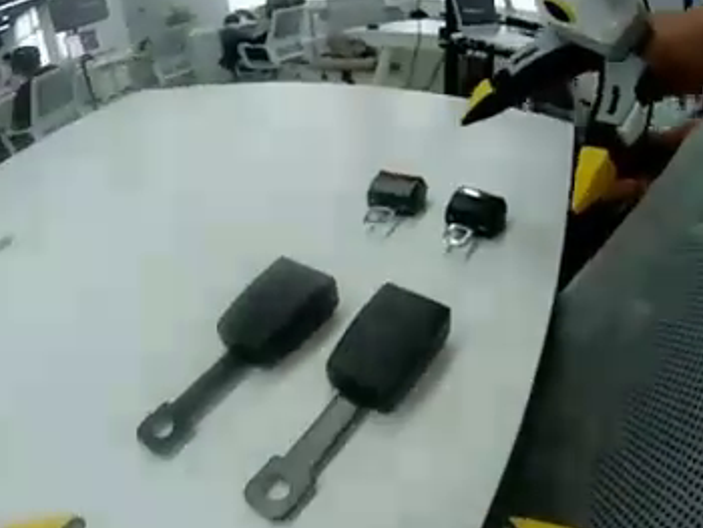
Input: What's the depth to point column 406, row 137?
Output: The depth is 55.4 centimetres.
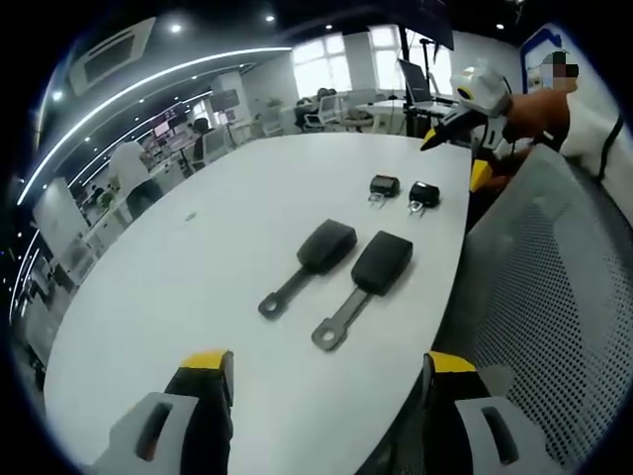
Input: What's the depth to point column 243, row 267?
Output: The depth is 28.8 centimetres.
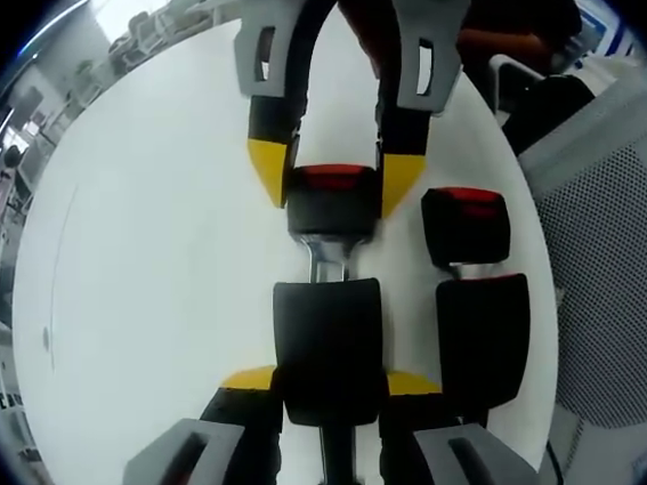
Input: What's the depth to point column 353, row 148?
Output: The depth is 16.7 centimetres.
